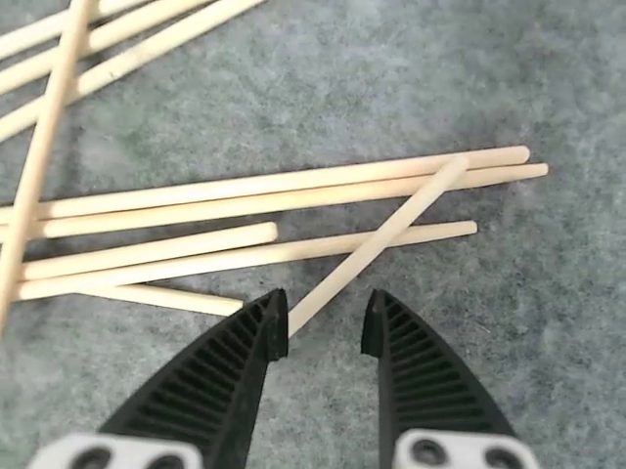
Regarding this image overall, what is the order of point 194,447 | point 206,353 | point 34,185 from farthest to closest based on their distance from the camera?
point 34,185 > point 206,353 > point 194,447

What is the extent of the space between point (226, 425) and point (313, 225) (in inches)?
2.87

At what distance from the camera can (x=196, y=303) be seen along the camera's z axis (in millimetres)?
137

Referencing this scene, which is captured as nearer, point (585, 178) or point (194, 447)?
point (194, 447)

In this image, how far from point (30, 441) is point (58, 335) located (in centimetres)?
3.5

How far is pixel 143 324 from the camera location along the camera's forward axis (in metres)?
0.141

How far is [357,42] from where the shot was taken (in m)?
0.141

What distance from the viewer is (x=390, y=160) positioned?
14.1 centimetres

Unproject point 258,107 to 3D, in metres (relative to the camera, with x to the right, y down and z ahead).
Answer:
(-0.016, -0.038, 0.141)

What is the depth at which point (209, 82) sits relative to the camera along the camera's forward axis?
141mm

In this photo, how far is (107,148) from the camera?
0.461ft

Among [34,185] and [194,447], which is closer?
[194,447]

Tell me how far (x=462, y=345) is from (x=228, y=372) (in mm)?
81

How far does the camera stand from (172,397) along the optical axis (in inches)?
3.30

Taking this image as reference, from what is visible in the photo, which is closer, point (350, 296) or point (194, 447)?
point (194, 447)

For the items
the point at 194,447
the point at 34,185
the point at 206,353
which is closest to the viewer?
the point at 194,447

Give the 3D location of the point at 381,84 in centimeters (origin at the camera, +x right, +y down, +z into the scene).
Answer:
(2.3, -4.6, 14.1)

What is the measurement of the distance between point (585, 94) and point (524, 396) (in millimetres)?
98

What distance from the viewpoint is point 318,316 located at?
0.140 m

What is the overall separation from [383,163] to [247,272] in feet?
0.178

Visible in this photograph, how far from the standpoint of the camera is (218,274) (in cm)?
14.0

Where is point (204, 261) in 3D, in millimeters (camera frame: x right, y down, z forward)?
(-32, 10, 137)

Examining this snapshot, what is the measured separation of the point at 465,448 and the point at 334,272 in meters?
0.064
